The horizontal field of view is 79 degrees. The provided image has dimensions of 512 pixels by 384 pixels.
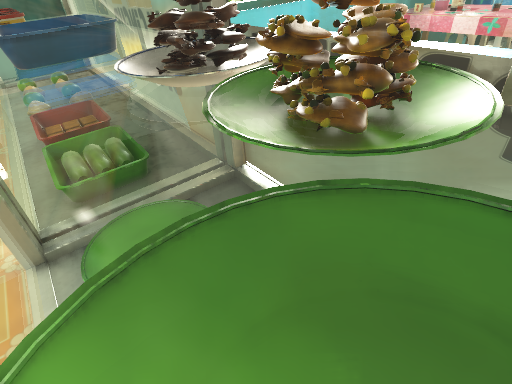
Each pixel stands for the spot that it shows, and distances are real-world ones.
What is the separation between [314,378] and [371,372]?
17 mm

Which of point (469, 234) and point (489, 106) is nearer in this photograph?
point (469, 234)

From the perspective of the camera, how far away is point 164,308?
0.107 metres

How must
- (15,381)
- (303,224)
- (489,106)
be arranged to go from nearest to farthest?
(15,381)
(303,224)
(489,106)

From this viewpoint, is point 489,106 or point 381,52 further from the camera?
point 489,106

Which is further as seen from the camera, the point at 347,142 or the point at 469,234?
the point at 347,142

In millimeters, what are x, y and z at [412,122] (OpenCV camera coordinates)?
(117, -52, 232)

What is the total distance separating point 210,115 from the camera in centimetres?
22.3

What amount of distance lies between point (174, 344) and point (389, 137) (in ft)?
0.613

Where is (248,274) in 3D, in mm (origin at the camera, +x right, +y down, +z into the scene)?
(-3, 32, 120)

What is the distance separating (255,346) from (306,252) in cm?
4.1

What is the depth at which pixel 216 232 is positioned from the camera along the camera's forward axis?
0.419 feet

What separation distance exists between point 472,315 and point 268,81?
26.1 cm

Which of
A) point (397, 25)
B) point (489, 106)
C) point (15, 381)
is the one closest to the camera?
point (15, 381)

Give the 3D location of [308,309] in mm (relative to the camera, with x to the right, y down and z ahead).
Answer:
(19, 43, 113)

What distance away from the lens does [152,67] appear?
425mm

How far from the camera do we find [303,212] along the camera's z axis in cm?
13.5

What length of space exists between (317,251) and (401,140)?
4.68 inches

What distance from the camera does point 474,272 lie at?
0.368 feet

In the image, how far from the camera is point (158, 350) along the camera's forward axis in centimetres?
9.8

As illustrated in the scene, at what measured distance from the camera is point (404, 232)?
0.126m

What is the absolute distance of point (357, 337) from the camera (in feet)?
0.339

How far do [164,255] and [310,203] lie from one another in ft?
0.213
